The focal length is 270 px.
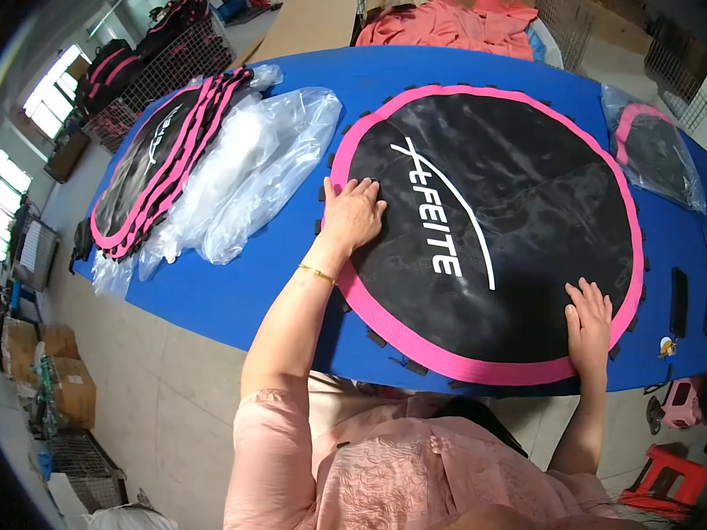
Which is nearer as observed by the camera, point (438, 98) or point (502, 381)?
point (502, 381)

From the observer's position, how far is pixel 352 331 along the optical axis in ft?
1.424

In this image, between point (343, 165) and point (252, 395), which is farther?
point (343, 165)

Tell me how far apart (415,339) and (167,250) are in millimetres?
603

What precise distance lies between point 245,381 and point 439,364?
28.5 cm

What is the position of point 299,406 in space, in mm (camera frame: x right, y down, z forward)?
(-72, 179, 310)

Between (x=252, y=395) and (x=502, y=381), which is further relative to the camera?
(x=502, y=381)

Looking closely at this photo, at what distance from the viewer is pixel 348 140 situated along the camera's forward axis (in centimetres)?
54.2

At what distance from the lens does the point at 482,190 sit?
18.25 inches

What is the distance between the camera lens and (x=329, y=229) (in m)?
0.410

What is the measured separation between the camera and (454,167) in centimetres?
49.3

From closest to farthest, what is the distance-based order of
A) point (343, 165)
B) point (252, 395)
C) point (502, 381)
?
point (252, 395), point (502, 381), point (343, 165)

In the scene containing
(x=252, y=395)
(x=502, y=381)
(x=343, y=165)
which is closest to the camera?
(x=252, y=395)

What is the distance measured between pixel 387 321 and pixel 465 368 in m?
0.146

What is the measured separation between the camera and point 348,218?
406 mm

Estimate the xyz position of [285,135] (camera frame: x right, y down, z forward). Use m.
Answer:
(-0.158, -0.292, 0.558)

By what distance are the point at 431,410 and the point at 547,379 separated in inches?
8.66

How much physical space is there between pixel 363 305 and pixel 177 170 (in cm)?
55.0

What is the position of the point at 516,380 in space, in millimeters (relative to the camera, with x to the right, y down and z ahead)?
(255, 187, 349)

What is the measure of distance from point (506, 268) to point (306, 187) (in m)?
0.430

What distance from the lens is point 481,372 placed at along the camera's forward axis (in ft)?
1.209

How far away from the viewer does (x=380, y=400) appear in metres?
0.540

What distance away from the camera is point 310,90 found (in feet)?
2.022
